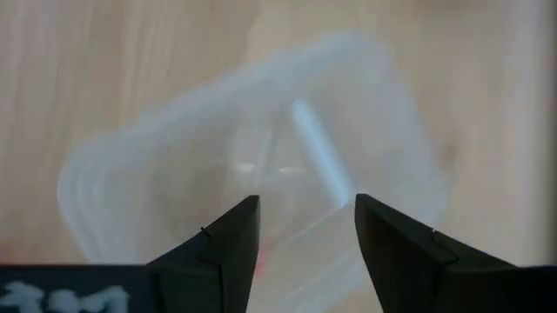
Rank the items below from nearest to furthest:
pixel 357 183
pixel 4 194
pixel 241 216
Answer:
pixel 241 216
pixel 4 194
pixel 357 183

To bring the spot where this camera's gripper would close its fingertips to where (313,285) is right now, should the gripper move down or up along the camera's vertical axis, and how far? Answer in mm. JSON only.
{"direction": "down", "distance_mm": 74}

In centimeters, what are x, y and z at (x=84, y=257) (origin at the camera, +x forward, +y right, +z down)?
(16.6, -11.6, 6.0)

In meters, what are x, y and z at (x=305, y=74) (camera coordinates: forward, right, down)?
(0.216, 0.019, -0.064)

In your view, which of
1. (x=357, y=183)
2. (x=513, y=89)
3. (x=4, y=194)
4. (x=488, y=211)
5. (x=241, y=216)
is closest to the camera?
(x=241, y=216)

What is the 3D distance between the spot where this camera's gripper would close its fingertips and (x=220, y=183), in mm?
97

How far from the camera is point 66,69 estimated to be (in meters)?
0.172

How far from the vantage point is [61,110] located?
0.555 feet

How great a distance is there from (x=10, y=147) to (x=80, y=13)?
0.092 m

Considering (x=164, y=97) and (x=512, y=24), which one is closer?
(x=164, y=97)

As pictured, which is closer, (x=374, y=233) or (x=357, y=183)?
(x=374, y=233)

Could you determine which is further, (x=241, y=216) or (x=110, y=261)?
(x=110, y=261)

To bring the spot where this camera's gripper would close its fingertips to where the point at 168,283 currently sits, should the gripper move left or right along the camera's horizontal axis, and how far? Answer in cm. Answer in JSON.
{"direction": "left", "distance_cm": 2.6}

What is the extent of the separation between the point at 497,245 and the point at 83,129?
34.3cm

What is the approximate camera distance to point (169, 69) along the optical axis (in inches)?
7.43

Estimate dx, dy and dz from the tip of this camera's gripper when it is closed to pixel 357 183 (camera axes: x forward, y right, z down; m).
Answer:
(0.111, 0.050, 0.002)

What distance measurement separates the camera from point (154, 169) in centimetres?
18.1

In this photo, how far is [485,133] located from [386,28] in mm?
135

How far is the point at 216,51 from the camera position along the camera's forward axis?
0.198m

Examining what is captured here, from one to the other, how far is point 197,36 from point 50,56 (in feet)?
0.295

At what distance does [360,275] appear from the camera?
213 millimetres

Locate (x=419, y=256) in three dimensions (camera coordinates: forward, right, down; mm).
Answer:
(64, 32, 23)

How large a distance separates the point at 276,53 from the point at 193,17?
0.063 meters

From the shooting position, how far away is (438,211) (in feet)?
0.781

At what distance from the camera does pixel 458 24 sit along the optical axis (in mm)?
264

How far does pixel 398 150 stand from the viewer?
9.16 inches

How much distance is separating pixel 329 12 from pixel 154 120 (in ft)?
0.525
